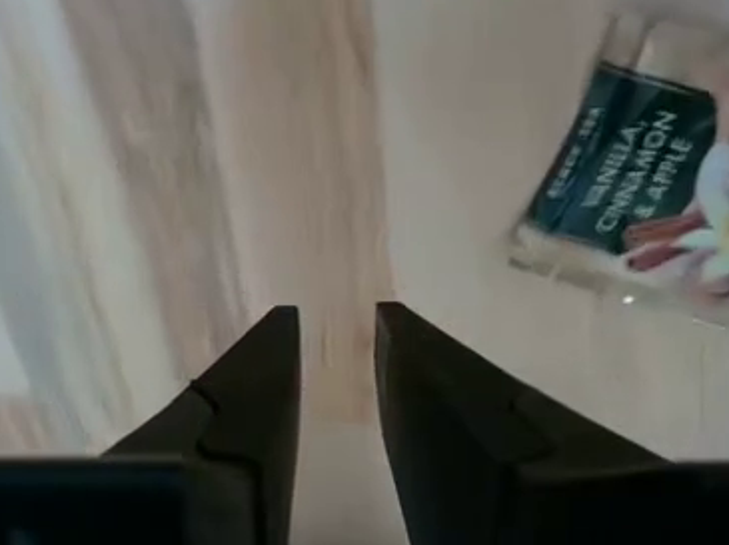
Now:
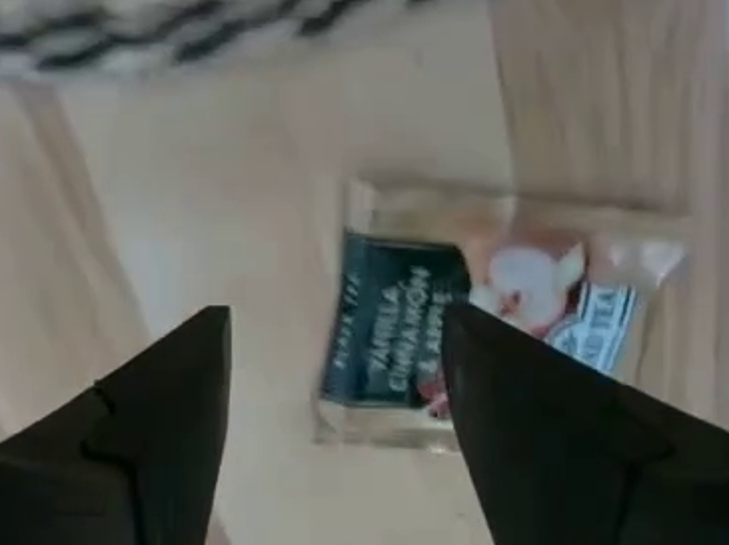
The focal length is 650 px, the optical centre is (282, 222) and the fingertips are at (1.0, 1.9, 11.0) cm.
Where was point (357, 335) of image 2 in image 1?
[581, 167]
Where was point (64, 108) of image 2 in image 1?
out of view
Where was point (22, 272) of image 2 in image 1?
[283, 54]
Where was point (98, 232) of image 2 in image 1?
[363, 26]
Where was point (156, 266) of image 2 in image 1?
[407, 67]
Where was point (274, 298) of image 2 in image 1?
[509, 114]
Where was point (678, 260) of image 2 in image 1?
out of view
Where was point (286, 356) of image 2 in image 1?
[506, 171]
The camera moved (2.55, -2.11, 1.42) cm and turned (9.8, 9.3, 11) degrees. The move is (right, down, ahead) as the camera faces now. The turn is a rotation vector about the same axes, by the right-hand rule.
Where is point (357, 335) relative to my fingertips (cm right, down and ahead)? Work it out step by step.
Same point in image 1: (581, 167)
Lens distortion: small
With the camera's turn undone = (581, 167) rotated by (-9.8, -9.3, -11) degrees = (456, 235)
Disparity in y = 235 - 335 = -100 px
Pixels from centre = 235 - 222 = 13 px
Depth = (focal length · move down - pixels from centre · move ahead) / disparity = (650 · (-2.11) - 13 · 1.42) / (-100) = (-1371.5 - 18.46) / (-100) = -1389.96 / (-100) = 13.9 cm
Right of the camera = (x - centre x) · depth / focal length = (357 - 282) · 13.9 / 650 = 1.6 cm
Down from the camera = (y - centre y) · depth / focal length = (335 - 222) · 13.9 / 650 = 2.4 cm
Offset = (right, down, depth) - fingertips = (1.6, 2.4, 13.9) - (1.0, 1.9, 11.0) = (0.6, 0.5, 2.9) cm
Between the fingers? no
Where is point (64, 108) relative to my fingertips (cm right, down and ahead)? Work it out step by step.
Same point in image 1: out of view, so can't triangulate
Depth by eye ≈ 12.2 cm
Right of the camera = (x - centre x) · depth / focal length = (64 - 282) · 12.2 / 650 = -4.1 cm
Down from the camera = (y - centre y) · depth / focal length = (108 - 222) · 12.2 / 650 = -2.1 cm
Offset = (right, down, depth) - fingertips = (-4.1, -2.1, 12.2) - (1.0, 1.9, 11.0) = (-5.1, -4.0, 1.2) cm
Between the fingers? no
